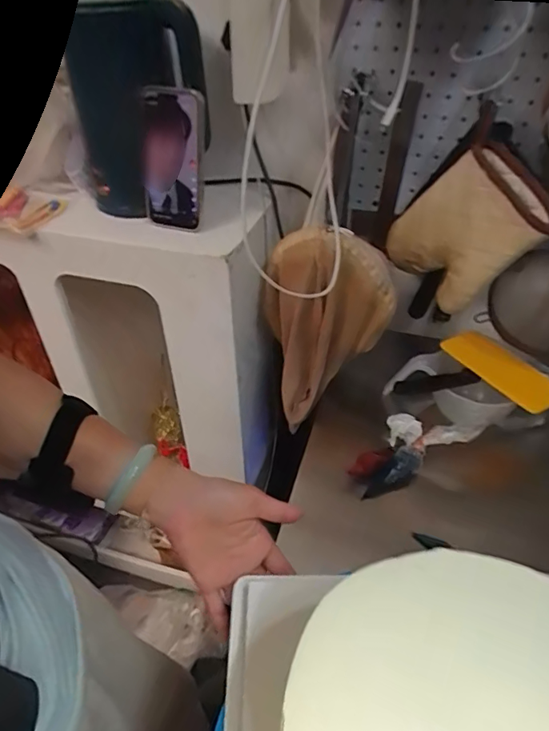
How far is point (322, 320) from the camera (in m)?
0.65
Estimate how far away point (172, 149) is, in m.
0.62
